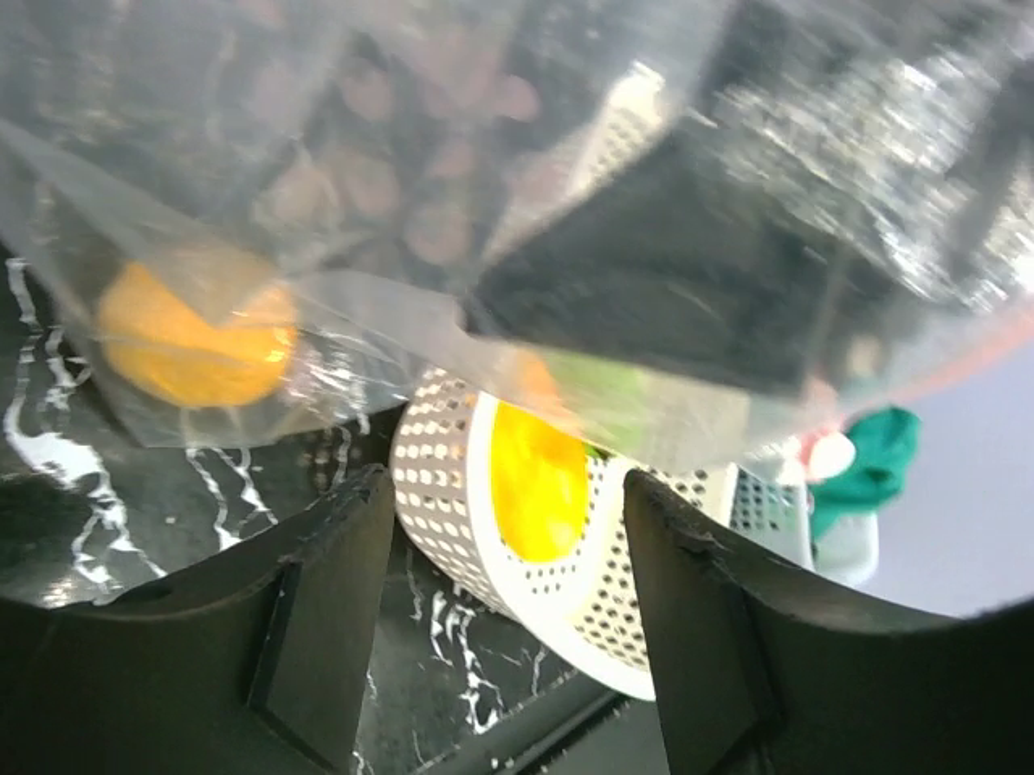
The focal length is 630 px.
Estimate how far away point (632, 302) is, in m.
0.142
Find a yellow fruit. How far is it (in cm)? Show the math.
Pixel: (191, 364)
Opposite edges: (98, 325), (289, 355)
Span in the image = √((289 − 98)² + (355 − 325)²) = 193 px
Real span ≈ 6.4 cm
Distance = focal length × real span / span in the image = 630 × 6.4 / 193 = 20.9 cm
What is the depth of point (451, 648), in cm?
34.3
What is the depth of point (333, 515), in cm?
10.5
